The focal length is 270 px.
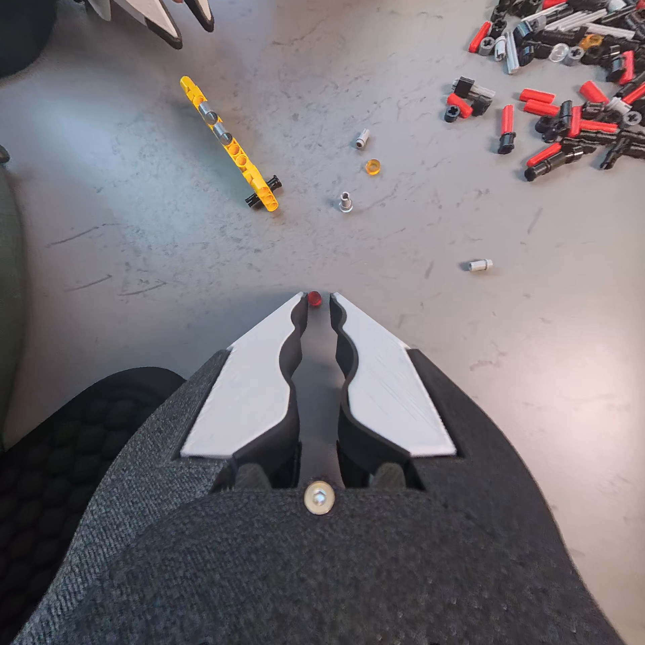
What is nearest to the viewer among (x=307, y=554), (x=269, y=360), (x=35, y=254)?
(x=307, y=554)

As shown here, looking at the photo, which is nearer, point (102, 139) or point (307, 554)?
point (307, 554)

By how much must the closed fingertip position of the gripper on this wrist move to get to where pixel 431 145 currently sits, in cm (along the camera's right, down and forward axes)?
(6.3, -8.7, 0.3)

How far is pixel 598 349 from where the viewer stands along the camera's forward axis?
0.434 ft

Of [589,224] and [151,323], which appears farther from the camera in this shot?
[151,323]

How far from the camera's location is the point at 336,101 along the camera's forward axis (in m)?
0.168

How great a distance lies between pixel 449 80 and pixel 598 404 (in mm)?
191

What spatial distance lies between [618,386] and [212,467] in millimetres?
180

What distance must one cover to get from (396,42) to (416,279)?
0.485 feet

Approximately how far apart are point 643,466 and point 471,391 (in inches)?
3.11

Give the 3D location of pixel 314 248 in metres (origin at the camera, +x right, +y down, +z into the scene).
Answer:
(-0.005, -0.044, 0.161)

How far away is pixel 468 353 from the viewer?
14.2 cm

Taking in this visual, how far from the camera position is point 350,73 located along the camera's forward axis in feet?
0.550

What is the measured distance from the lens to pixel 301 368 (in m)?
0.155

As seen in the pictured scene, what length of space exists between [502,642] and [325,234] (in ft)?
0.518

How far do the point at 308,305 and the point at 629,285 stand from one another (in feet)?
0.525

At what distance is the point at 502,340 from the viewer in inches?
5.50

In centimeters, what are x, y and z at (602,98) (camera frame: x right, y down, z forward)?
(14.4, -11.5, 14.0)

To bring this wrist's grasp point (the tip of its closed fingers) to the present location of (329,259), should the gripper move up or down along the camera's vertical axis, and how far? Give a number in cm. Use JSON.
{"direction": "up", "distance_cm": 2.3}

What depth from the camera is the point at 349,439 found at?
7.4cm

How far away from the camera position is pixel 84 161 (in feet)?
0.632

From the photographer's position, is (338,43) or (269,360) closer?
(269,360)

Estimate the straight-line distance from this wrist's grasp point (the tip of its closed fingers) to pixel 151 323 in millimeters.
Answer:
112

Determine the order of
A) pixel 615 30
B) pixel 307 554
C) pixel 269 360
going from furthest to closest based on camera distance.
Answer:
pixel 615 30 > pixel 269 360 > pixel 307 554

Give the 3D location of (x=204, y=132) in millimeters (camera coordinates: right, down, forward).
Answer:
(-79, -127, 180)

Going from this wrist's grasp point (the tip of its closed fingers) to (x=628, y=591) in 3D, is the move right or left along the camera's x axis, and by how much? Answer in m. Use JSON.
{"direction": "right", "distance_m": 0.137}

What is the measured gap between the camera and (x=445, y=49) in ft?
0.523
